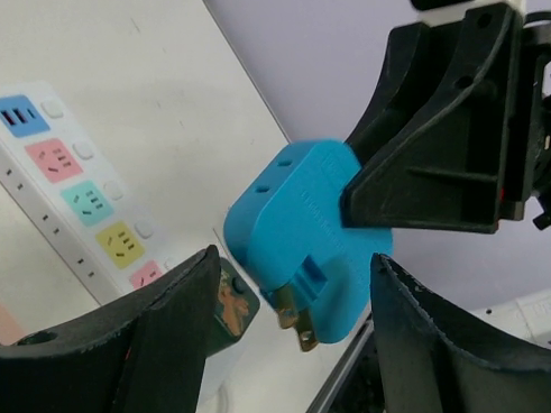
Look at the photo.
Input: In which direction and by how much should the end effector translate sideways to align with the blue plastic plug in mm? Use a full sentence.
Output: The left-right offset of the blue plastic plug with respect to the end effector is 2 mm to the left.
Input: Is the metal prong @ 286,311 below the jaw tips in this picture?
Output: Yes.
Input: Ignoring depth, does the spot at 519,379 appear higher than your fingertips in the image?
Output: No.
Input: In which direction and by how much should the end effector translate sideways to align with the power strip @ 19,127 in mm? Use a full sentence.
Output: The left-right offset of the power strip with respect to the end effector is 220 mm to the left.
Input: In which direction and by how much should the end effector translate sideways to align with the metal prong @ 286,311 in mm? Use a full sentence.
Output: The left-right offset of the metal prong @ 286,311 with respect to the end effector is 2 mm to the left.
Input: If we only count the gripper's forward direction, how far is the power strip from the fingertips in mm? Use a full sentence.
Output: The approach depth from the fingertips to the power strip is about 176 mm.
